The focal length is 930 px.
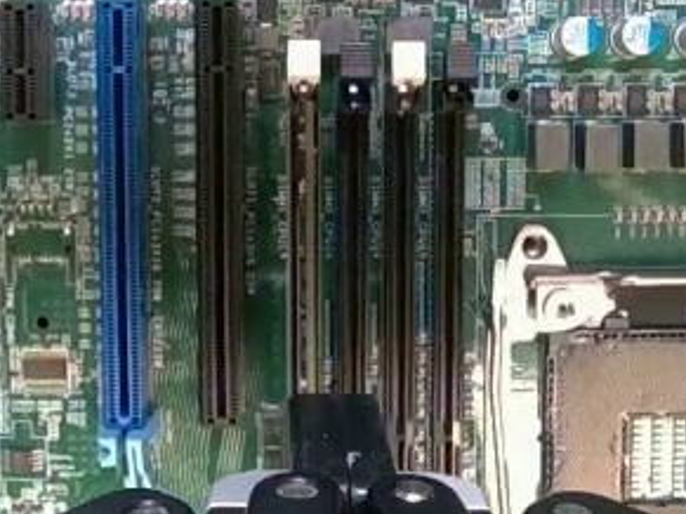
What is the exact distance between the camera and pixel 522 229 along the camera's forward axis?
0.670ft

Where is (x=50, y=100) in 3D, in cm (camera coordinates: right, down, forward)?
(-6.3, -3.4, 19.3)

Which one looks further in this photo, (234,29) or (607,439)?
(607,439)

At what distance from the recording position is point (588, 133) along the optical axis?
19.7 centimetres

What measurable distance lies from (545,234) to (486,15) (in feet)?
0.160

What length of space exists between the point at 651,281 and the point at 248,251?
0.286 feet

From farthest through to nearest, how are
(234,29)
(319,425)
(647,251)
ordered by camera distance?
(647,251) > (234,29) > (319,425)

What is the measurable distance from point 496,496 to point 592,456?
0.023 meters

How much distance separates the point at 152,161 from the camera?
0.198 meters

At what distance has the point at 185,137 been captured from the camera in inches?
7.78

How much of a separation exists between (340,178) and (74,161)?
5.8cm

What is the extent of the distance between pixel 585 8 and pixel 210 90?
0.269ft

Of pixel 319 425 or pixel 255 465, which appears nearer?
pixel 319 425

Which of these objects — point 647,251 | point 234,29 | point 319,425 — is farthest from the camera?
point 647,251

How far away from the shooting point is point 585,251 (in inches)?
8.16

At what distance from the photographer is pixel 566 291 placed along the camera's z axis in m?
0.203

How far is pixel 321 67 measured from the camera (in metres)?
0.194

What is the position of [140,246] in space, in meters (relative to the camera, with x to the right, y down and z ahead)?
(-0.043, -0.002, 0.194)

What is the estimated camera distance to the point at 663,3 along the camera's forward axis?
0.200m

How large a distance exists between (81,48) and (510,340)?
0.369ft

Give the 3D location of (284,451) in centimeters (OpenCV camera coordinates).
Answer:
(-1.3, 4.2, 21.0)

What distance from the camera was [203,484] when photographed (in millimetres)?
211
